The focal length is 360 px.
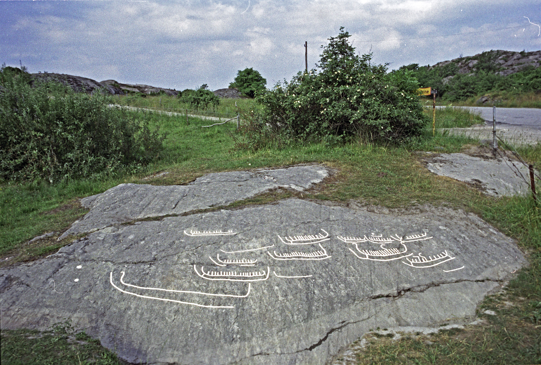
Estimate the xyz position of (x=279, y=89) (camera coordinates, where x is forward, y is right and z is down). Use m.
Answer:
(10.43, 0.26, -2.71)

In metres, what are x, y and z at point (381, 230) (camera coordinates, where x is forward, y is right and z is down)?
(4.66, 1.45, 0.62)

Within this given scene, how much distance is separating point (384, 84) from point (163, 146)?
275 inches

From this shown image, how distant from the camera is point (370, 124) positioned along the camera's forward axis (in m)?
9.04

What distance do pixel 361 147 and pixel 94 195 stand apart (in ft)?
20.2

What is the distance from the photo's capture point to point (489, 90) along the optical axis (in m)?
30.3

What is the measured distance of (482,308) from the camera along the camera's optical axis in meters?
3.55

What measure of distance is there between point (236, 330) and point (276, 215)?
196cm

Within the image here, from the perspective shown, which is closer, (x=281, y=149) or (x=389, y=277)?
(x=389, y=277)

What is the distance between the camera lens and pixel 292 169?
7.12 m

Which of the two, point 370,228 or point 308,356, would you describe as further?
point 370,228

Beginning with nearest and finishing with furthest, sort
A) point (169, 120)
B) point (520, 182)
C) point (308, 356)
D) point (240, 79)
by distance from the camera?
point (308, 356)
point (520, 182)
point (169, 120)
point (240, 79)

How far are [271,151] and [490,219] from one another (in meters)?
5.55

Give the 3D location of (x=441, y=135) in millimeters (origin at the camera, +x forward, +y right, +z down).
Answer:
(10375, 4964, -1356)

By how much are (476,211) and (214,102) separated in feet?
63.0

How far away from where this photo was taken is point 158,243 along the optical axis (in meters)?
4.28

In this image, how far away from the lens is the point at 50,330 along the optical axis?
311 centimetres

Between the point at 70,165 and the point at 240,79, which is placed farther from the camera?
the point at 240,79

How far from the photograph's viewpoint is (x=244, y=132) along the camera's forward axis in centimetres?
1049

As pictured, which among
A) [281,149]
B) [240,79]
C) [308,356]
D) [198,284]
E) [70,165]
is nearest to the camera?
[308,356]

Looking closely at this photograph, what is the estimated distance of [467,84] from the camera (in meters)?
31.8

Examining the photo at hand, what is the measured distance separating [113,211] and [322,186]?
3360 mm

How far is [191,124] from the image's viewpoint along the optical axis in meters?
17.1
